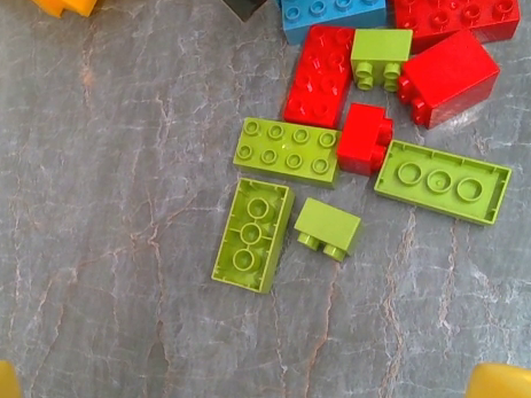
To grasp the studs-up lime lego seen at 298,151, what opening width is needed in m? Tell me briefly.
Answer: My estimate is 0.033m.
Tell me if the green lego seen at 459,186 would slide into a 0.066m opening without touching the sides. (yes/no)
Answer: yes
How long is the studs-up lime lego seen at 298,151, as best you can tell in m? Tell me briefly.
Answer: Roughly 0.062m at its longest.
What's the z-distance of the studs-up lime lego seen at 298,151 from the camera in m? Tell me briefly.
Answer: 0.270m, roughly.
